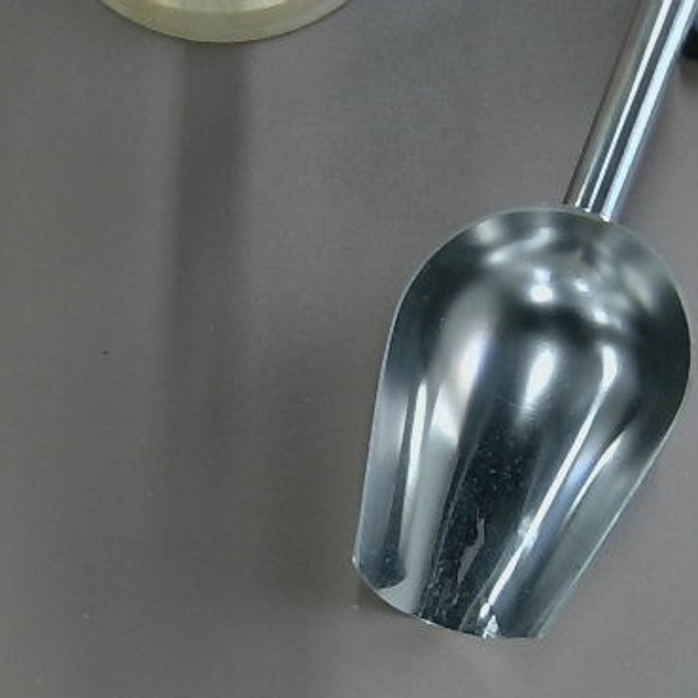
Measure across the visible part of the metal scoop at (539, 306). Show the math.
Physical size ≈ 9.3 cm
Opposite edges: (414, 279), (689, 340)
Size in the image = √((689 - 414)² + (340 - 279)²) = 282 px
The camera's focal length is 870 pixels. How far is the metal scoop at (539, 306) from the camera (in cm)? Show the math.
Distance from the camera = focal length × physical size / size in the image = 870 × 9.3 / 282 = 28.7 cm
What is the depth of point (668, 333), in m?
0.288
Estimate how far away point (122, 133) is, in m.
0.331
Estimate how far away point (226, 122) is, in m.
0.330
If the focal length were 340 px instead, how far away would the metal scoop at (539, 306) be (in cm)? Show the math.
Distance from the camera = focal length × physical size / size in the image = 340 × 9.3 / 282 = 11.2 cm
